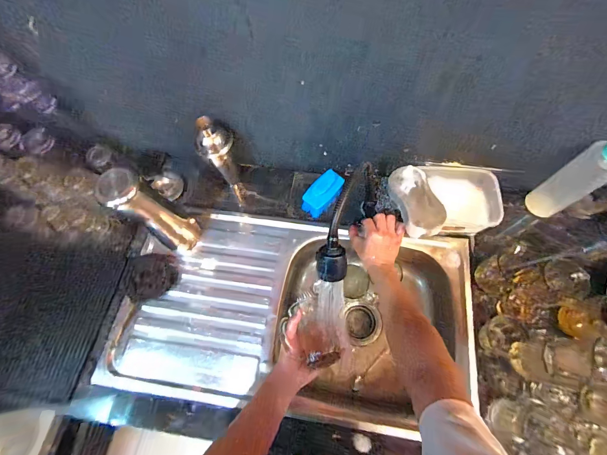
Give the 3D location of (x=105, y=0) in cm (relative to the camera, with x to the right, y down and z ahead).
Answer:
(-40.5, -46.7, 60.8)

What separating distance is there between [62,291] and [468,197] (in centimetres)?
114.1

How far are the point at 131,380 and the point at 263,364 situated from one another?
27.0cm

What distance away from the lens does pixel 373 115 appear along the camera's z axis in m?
0.67

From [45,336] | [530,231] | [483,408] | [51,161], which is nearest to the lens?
[483,408]

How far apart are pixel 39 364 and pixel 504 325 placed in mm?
1216

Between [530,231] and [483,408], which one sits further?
[530,231]

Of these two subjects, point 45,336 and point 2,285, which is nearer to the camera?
point 2,285

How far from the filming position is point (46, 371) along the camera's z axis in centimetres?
92.1

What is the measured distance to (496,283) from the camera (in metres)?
0.61

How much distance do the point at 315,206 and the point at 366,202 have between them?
125mm

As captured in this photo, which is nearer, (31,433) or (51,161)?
(51,161)

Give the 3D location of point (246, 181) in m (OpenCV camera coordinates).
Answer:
(-0.147, -0.122, 0.780)

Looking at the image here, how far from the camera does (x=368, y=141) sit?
695mm

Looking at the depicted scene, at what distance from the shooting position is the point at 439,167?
0.67 meters

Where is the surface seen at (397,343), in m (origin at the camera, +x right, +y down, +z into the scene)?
(0.156, 0.190, 0.490)

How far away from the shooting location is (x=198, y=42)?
2.360 ft

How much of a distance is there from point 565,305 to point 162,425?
2.640 feet

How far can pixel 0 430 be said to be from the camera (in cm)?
87.2

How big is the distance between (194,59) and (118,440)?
1502 mm

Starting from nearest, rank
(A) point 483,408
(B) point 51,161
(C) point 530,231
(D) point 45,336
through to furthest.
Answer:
(A) point 483,408, (B) point 51,161, (C) point 530,231, (D) point 45,336

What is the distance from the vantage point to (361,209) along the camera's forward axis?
0.72 metres

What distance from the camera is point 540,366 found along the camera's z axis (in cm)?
54.8
